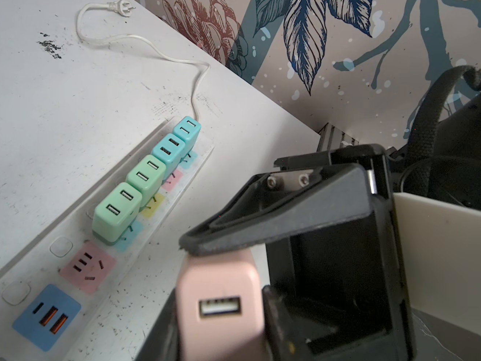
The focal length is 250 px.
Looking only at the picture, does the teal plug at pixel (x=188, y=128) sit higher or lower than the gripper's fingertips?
higher

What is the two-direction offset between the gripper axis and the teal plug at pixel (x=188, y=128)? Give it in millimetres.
left 40 mm; down 22 mm

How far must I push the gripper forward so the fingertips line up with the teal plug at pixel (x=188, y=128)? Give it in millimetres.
239 mm

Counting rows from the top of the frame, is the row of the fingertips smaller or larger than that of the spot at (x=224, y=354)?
smaller

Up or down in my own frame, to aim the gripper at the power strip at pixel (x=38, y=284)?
down

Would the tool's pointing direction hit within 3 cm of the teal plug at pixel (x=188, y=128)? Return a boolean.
false

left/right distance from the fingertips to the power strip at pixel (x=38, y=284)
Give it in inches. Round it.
left 6 in

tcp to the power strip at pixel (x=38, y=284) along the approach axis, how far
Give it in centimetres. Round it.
8 cm

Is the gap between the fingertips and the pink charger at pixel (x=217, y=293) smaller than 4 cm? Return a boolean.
true

